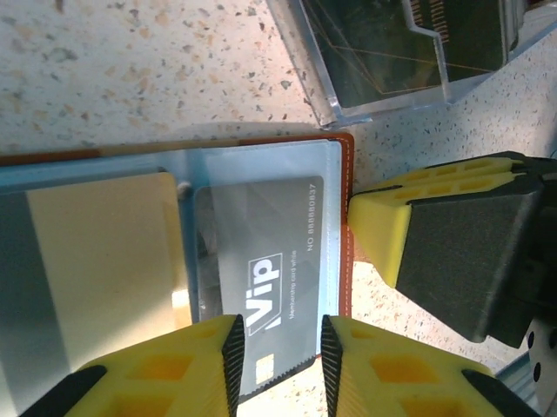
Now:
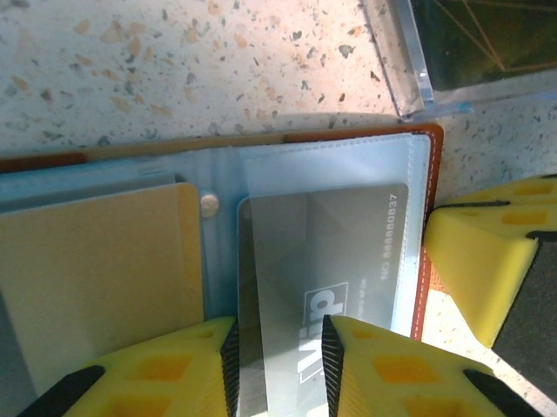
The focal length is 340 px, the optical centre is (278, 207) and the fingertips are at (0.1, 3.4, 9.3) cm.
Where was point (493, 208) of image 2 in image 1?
[390, 191]
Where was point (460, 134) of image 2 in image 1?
[372, 142]
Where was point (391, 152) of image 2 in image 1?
[313, 153]
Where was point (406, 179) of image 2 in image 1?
[324, 173]
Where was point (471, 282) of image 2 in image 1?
[382, 243]
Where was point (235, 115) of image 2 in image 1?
[211, 129]
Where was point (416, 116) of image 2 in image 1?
[332, 126]
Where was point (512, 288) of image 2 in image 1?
[401, 241]
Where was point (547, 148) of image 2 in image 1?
[437, 152]
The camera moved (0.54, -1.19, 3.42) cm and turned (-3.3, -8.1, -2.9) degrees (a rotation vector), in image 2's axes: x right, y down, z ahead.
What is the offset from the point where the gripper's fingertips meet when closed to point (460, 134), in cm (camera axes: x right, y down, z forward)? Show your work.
Match in image 1: (372, 142)
Lens distortion: small
Corrected for the turn = (372, 142) rotated by (3.3, 8.1, 2.9) degrees = (432, 124)
Disparity in x = 432 - 460 = -28 px
Pixels from centre = 432 - 278 = 154 px
Depth = (focal length · move right - pixels from centre · move ahead) / disparity = (340 · 0.54 - 154 · 3.42) / (-28) = (183.6 - 526.68) / (-28) = -343.08 / (-28) = 12.3 cm
Right of the camera = (x - centre x) · depth / focal length = (460 - 278) · 12.3 / 340 = 6.6 cm
Down from the camera = (y - centre y) · depth / focal length = (134 - 207) · 12.3 / 340 = -2.6 cm
From the fingertips = (right, down, depth) - fingertips = (6.6, -2.6, 12.3) - (0.1, 3.4, 9.3) = (6.5, -6.0, 3.0) cm
If I closed now, would that point be between the fingertips? no
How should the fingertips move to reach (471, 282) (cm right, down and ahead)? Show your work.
Match in image 1: (382, 243)
Lens distortion: small
Corrected for the turn = (382, 243) rotated by (3.3, 8.1, 2.9) degrees = (435, 231)
Disparity in y = 231 - 282 = -51 px
Pixels from centre = 231 - 207 = 24 px
Depth = (focal length · move down - pixels from centre · move ahead) / disparity = (340 · (-1.19) - 24 · 3.42) / (-51) = (-404.6 - 82.08) / (-51) = -486.68 / (-51) = 9.5 cm
Right of the camera = (x - centre x) · depth / focal length = (471 - 278) · 9.5 / 340 = 5.4 cm
Down from the camera = (y - centre y) · depth / focal length = (282 - 207) · 9.5 / 340 = 2.1 cm
From the fingertips = (right, down, depth) - fingertips = (5.4, 2.1, 9.5) - (0.1, 3.4, 9.3) = (5.3, -1.3, 0.2) cm
If I closed now, would that point be between the fingertips? no
